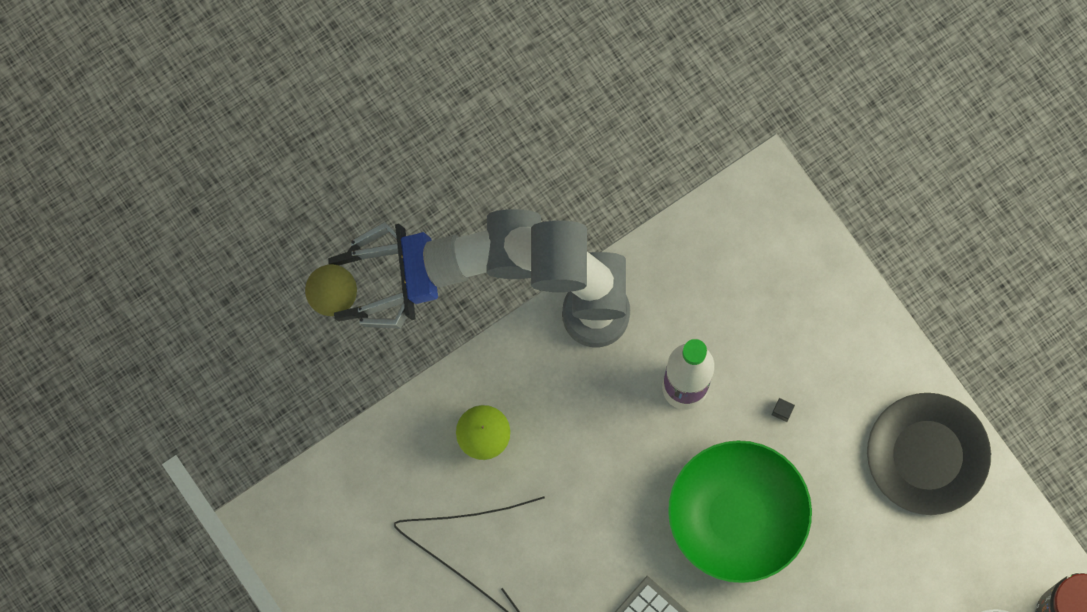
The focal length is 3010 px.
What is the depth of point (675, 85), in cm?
495.4
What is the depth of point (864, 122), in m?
4.943
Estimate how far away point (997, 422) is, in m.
4.831
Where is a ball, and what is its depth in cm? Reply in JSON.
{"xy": [331, 290], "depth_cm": 382.4}
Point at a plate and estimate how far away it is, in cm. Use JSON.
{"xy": [928, 453], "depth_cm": 395.1}
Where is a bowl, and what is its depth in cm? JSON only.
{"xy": [740, 511], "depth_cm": 393.2}
